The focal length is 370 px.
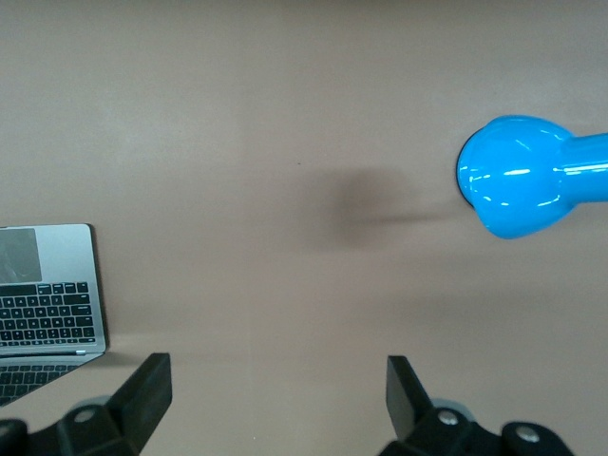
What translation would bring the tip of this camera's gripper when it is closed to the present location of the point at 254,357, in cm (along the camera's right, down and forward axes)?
(-7.5, 15.0, 43.6)

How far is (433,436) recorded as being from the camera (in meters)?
0.096

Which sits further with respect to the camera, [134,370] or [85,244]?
[134,370]

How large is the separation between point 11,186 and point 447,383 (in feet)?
2.499

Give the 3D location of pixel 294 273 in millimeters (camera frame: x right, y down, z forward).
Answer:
(-18, 69, 581)

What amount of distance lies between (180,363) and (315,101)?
47.0 cm

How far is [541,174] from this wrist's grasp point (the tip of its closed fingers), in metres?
0.268

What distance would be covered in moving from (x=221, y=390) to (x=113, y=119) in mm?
463

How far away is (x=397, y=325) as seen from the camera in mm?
594

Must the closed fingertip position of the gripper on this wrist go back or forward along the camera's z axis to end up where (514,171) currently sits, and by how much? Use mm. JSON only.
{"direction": "forward", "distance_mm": 151}

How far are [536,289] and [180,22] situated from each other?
26.88 inches

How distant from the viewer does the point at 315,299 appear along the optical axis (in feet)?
1.925

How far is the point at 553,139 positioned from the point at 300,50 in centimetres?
36.8

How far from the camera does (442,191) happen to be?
22.19 inches

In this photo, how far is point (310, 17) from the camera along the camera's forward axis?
1.731ft

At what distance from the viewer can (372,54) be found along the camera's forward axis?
0.535 metres

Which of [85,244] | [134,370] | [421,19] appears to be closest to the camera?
[421,19]

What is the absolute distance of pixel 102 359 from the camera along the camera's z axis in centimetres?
60.0

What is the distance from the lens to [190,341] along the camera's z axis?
1.954 ft

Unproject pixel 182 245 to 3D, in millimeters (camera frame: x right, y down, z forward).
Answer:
(-193, 25, 574)

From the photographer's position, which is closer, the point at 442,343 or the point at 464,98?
the point at 464,98

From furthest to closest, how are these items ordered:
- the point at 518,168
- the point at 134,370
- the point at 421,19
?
the point at 134,370 → the point at 421,19 → the point at 518,168

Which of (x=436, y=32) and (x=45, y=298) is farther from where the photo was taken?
(x=45, y=298)

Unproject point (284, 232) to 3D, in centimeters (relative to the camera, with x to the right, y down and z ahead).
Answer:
(-3.4, 0.4, 57.1)

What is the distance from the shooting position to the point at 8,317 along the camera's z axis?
58.2cm

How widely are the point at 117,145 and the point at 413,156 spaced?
448 millimetres

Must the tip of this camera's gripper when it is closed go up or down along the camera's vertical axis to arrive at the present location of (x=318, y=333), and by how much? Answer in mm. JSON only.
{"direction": "down", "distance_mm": 109}
